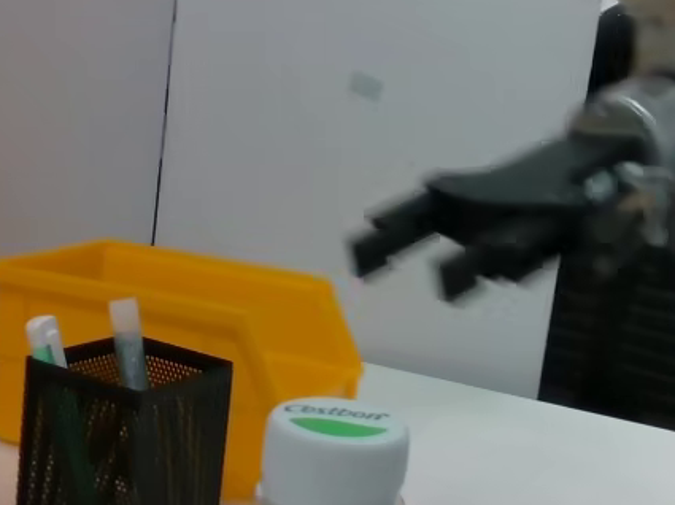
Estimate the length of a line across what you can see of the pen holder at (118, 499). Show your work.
Actual span ≈ 9.7 cm
Edge pixels: (19, 470), (220, 487)
Apparent span = √((220 - 19)² + (487 - 470)²) = 202 px
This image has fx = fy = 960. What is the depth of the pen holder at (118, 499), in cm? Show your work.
Depth = focal length × actual span / apparent span = 960 × 9.7 / 202 = 46.1 cm
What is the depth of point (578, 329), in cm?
179.4
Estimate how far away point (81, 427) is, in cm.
44.5
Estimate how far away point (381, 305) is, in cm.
94.9
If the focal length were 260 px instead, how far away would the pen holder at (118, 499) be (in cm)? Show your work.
Depth = focal length × actual span / apparent span = 260 × 9.7 / 202 = 12.5 cm
